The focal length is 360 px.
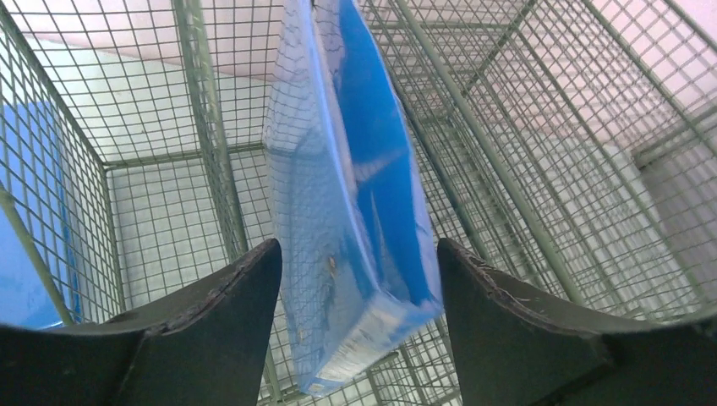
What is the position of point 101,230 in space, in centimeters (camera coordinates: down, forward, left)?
(2.2, 30.5, 21.9)

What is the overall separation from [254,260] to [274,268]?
0.081ft

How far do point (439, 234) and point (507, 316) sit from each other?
32.6 centimetres

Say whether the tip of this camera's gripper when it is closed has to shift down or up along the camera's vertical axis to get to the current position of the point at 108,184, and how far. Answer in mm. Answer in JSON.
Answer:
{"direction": "up", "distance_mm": 36}

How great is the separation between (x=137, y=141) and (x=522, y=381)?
0.39 metres

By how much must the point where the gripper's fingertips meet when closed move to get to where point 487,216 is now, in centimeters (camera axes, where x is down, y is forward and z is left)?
(-0.3, 28.1, -15.2)

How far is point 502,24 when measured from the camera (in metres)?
0.36

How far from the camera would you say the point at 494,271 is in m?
0.10

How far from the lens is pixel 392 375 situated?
0.32m

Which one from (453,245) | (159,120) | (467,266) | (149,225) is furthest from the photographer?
(159,120)

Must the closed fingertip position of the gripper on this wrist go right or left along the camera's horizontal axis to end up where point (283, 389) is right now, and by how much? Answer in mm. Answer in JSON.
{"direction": "left", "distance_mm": 61}

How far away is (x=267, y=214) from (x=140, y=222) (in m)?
0.11

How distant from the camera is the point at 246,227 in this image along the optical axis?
34.9 cm

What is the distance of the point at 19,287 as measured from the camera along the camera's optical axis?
266 mm

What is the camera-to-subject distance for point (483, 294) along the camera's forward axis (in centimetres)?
9.2

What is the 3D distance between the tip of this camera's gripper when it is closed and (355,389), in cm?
21.2

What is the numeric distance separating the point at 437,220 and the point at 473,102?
0.523 ft

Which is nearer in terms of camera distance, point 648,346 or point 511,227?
point 648,346

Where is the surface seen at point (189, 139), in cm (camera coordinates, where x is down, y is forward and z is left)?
(-6.6, 37.2, 17.5)

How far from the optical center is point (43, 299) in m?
0.27

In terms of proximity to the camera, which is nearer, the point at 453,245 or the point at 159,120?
the point at 453,245

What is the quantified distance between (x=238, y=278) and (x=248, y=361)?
0.03m

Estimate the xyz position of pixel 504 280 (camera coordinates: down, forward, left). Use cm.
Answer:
(2.1, 9.8, -3.9)

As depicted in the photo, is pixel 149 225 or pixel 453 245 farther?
pixel 149 225

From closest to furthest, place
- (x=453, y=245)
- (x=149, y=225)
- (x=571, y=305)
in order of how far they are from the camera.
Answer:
(x=571, y=305) < (x=453, y=245) < (x=149, y=225)

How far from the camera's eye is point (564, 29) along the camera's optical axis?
13.32 inches

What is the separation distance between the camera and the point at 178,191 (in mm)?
345
